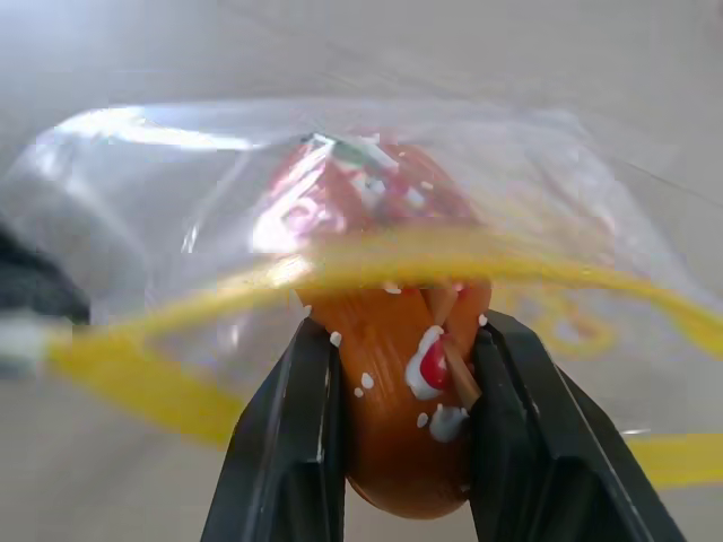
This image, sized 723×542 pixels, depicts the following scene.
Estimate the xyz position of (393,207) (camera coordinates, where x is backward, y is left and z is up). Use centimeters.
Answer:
(-7.5, -0.6, 1.1)

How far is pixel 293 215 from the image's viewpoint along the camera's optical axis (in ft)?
0.26

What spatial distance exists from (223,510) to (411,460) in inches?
1.07

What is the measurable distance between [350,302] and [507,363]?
1.01 inches

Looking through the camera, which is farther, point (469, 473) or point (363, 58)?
point (363, 58)

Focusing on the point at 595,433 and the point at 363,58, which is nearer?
the point at 595,433

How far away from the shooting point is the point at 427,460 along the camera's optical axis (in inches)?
2.58

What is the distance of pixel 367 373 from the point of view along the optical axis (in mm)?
65

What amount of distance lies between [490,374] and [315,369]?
2.6 cm

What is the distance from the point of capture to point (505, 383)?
6.5cm

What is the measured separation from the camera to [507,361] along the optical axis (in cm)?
6.8

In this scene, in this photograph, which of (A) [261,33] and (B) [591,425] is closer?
(B) [591,425]

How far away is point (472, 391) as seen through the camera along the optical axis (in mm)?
65

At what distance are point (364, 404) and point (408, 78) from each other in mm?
230

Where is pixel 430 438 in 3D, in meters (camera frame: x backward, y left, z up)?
(-0.064, -0.011, -0.025)

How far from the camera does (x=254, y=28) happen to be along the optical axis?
291mm

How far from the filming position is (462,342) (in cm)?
7.0

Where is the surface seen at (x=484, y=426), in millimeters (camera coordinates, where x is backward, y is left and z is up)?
(-63, -18, -22)

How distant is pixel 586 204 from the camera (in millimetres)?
176

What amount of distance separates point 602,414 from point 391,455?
0.102 feet

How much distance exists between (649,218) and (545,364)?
0.15 m
